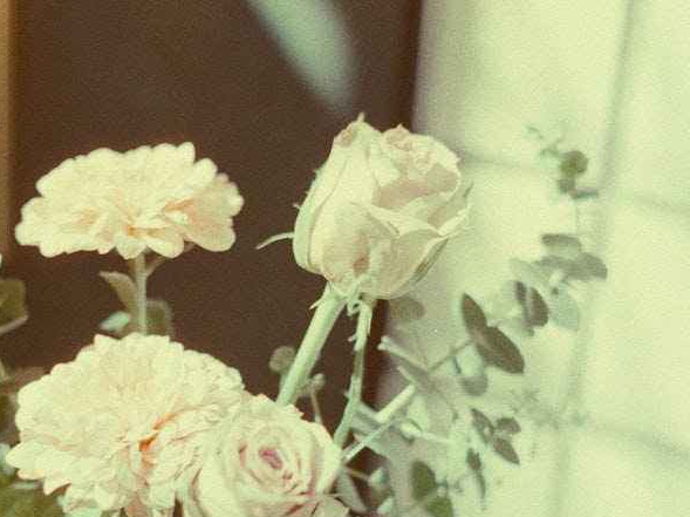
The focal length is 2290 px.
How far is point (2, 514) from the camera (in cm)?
86.4
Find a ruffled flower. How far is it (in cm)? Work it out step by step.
Pixel: (122, 424)
Opposite edges: (13, 464), (240, 379)
Apparent span = √((240 − 13)² + (464 − 379)²) = 242 px
Actual span ≈ 8.3 cm
Distance from the camera = focal length × actual span / apparent span = 2290 × 8.3 / 242 = 78.5 cm
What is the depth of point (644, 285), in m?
0.926
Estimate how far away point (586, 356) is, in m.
0.952
